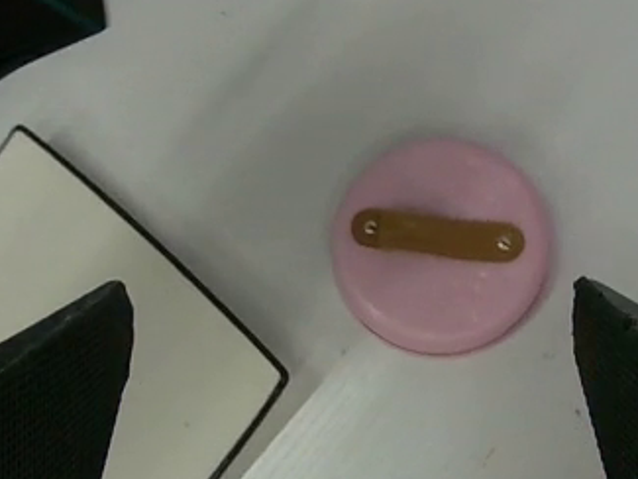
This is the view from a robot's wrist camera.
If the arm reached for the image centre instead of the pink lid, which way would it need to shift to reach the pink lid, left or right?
right
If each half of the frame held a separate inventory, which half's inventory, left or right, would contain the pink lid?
right
